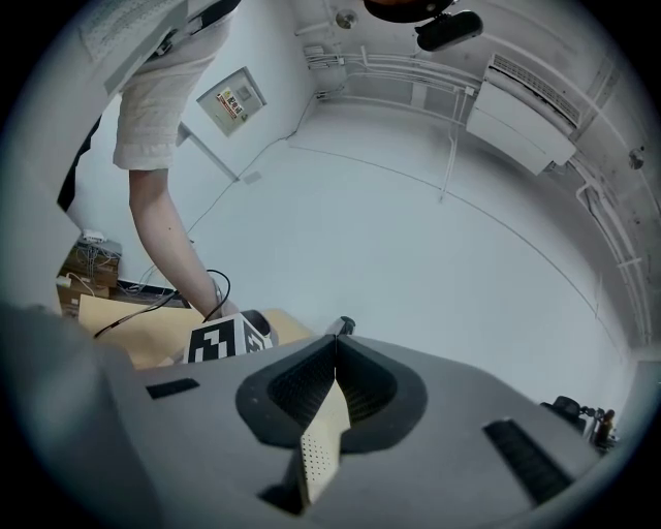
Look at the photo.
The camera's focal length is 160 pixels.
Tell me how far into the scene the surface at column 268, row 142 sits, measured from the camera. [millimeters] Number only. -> 1442
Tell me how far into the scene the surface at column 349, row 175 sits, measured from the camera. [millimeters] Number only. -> 1227
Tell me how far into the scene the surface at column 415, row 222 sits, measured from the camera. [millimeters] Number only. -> 1008
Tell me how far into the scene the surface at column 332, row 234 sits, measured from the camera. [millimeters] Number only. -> 1122
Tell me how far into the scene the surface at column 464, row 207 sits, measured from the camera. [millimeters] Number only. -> 949
